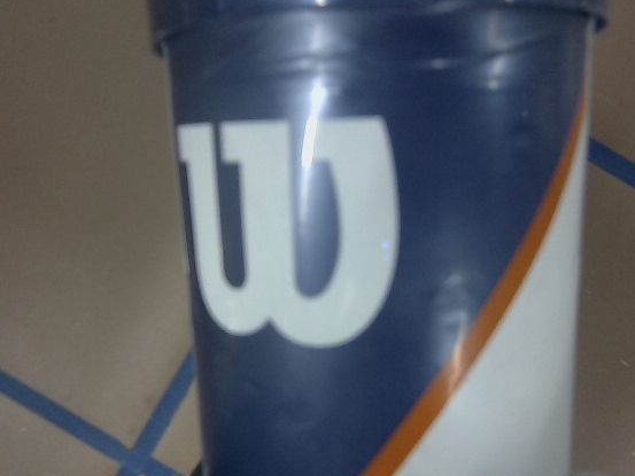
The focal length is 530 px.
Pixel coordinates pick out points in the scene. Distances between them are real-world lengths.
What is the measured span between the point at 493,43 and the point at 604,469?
9.86 inches

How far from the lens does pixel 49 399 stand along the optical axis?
0.256 metres

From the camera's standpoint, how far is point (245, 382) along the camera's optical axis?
0.091 metres

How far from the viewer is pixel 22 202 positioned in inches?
9.95

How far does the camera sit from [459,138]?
0.079m

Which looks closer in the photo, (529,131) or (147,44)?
(529,131)

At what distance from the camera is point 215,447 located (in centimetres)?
10.1

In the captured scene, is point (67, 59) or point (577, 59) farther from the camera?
point (67, 59)

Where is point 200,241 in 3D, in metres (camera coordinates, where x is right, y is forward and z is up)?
(-0.020, 0.092, -0.001)

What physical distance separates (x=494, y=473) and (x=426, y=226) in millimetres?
45

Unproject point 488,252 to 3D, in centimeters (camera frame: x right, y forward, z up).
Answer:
(2.7, 8.3, -0.2)

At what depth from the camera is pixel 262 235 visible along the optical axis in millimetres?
84

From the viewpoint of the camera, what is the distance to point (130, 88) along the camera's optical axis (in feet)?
0.818

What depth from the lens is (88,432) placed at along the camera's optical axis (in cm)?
25.7

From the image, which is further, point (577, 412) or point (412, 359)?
point (577, 412)

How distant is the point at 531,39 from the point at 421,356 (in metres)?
0.051

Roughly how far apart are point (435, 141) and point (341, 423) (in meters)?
0.047

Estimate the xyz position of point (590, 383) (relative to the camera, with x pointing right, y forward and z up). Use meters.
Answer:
(0.130, 0.251, -0.069)

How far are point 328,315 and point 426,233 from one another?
0.020 m

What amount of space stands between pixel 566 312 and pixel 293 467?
0.054 meters

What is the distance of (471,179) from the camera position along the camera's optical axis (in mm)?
80
